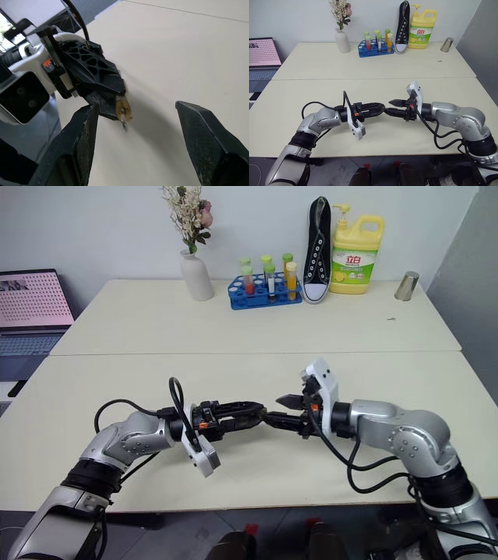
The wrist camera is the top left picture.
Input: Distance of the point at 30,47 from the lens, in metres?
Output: 0.189 metres
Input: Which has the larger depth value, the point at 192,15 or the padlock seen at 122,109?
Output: the point at 192,15
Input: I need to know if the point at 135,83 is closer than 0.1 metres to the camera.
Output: no
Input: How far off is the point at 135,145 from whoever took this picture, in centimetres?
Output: 20.7 centimetres
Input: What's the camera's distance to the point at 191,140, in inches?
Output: 3.2 inches
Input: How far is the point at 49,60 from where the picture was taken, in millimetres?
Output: 152 millimetres
